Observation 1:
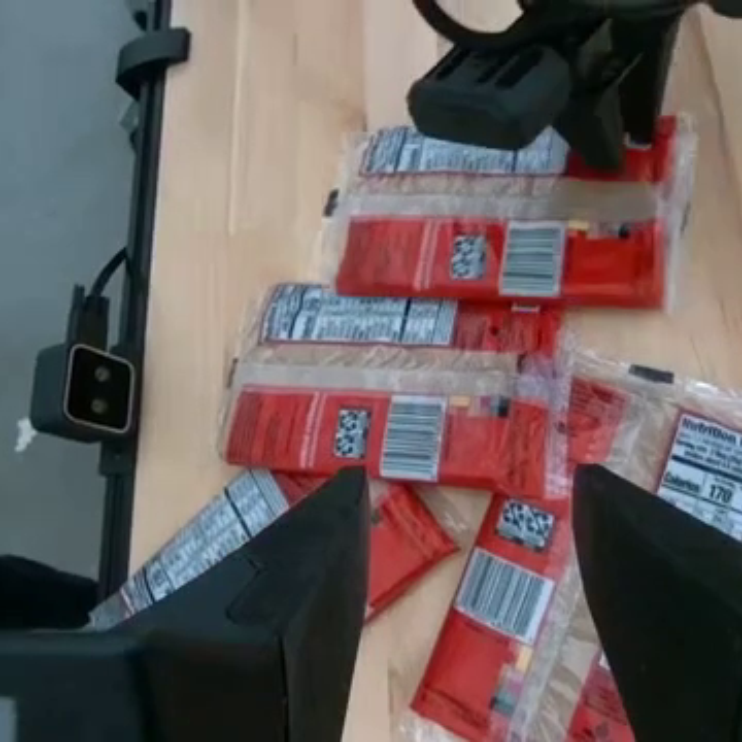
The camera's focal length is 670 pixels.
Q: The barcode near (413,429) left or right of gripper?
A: left
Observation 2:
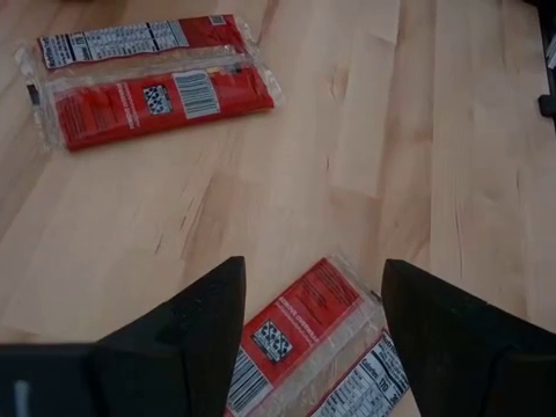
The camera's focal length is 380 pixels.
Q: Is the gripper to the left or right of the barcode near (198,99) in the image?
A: right
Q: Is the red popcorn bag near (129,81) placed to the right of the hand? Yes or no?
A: no
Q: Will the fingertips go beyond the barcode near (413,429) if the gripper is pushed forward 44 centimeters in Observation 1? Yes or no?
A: yes
